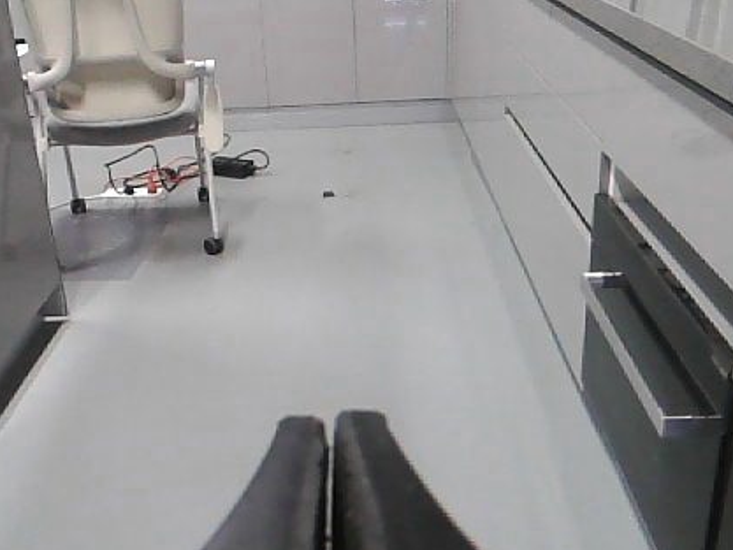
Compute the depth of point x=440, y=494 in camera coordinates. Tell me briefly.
The distance from the camera to point x=440, y=494 is 1.56 m.

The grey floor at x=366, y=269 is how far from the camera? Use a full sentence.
The distance from the camera to the grey floor at x=366, y=269 is 2.47 m.

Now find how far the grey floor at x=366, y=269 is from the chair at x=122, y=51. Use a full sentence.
A straight line from the chair at x=122, y=51 to the grey floor at x=366, y=269 would be 0.91 m long.

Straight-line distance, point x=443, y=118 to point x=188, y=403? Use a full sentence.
The segment joining point x=443, y=118 and point x=188, y=403 has a length of 2.38 m.

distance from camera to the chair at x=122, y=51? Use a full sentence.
From the lens, the chair at x=122, y=51 is about 2.37 m away.

